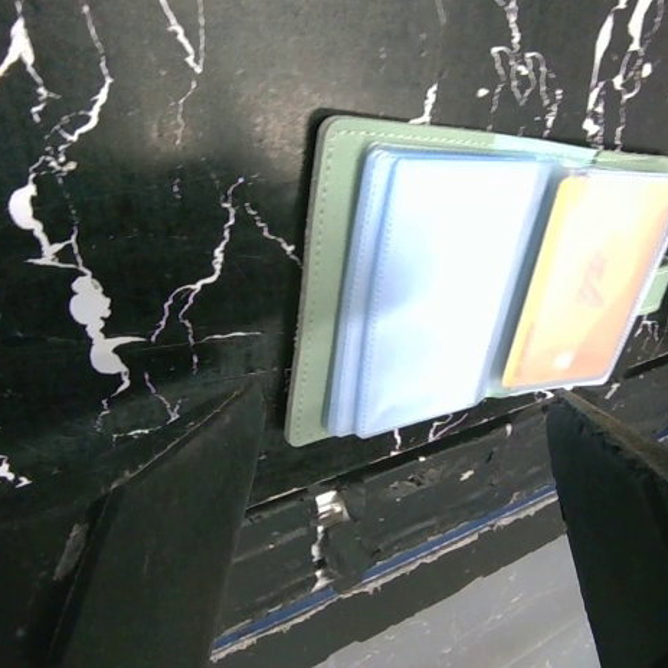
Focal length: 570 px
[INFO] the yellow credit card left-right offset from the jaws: right: 7.3 cm
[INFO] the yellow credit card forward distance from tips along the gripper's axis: 7.7 cm
